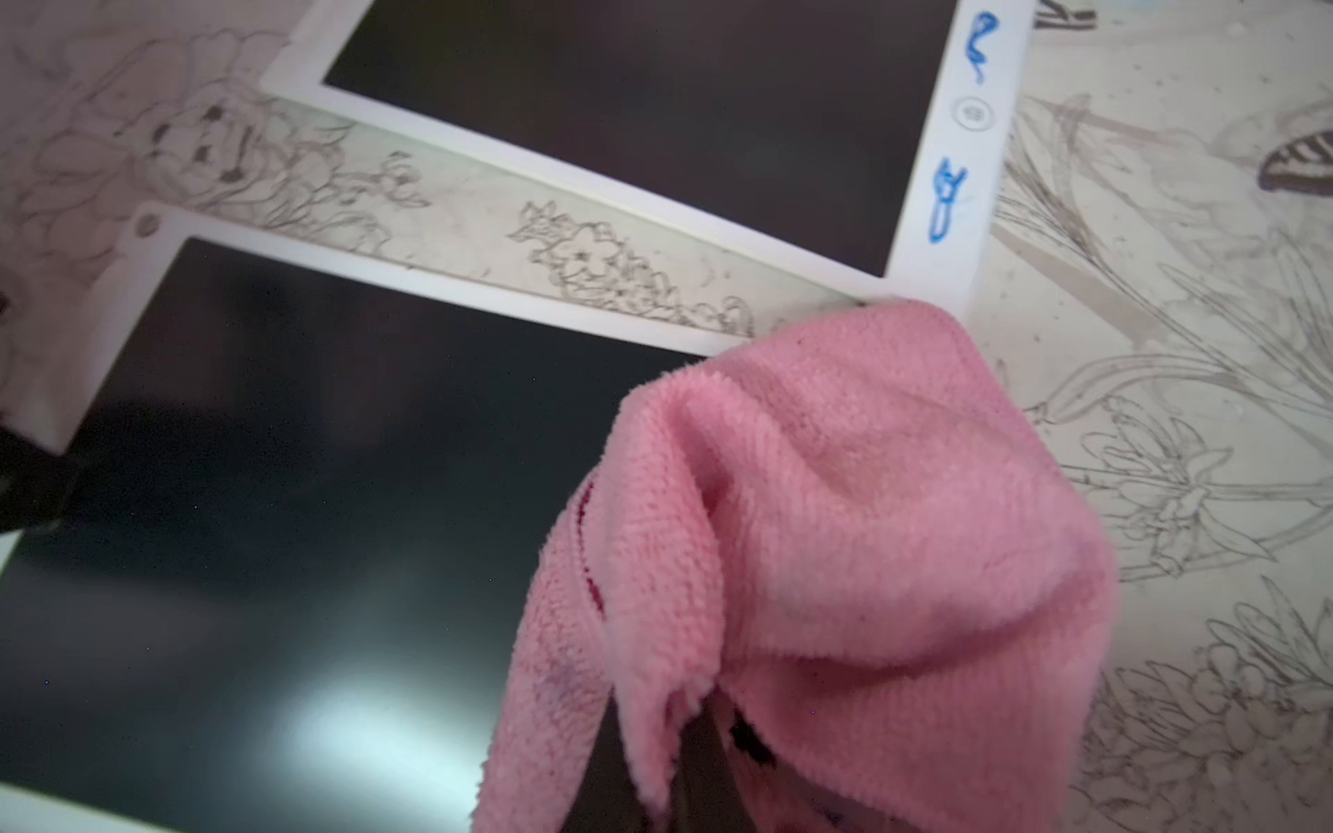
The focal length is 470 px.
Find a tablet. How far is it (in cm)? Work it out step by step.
Position in the image: (793, 128)
Opposite edges: (293, 39), (1002, 158)
Size in the image = √((1002 - 293)² + (158 - 39)²) = 719 px
Physical size ≈ 26.7 cm
Distance = focal length · physical size / size in the image = 470 · 26.7 / 719 = 17.5 cm
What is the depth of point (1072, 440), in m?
0.136
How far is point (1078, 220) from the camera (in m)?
0.155
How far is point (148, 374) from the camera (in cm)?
14.5
